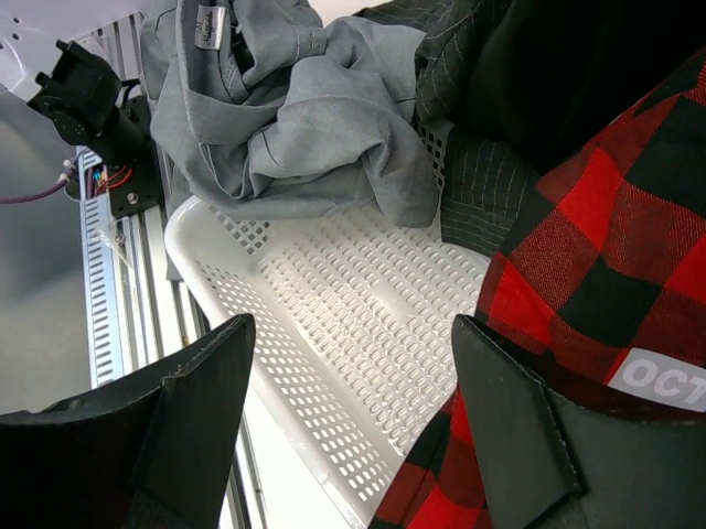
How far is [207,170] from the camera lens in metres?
0.35

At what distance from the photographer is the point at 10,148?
0.65 meters

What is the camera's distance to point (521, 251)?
230 mm

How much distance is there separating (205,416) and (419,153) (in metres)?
0.26

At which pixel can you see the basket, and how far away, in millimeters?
[364, 320], 434 millimeters

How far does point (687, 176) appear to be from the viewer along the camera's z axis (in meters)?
0.16

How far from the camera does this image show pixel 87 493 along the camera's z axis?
0.199ft

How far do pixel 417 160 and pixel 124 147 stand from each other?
0.41m

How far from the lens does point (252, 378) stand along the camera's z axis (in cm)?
32.1

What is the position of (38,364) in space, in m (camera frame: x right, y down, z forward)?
(-0.365, 0.109, 0.488)

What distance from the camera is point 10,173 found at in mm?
623

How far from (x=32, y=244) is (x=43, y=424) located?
0.64 m

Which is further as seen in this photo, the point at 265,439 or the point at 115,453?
the point at 265,439

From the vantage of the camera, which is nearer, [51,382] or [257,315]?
[257,315]

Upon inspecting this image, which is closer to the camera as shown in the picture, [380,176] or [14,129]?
[380,176]

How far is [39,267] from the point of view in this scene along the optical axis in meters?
0.54

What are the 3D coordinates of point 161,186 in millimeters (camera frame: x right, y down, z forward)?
(-251, -106, 551)

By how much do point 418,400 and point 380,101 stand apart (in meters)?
0.26
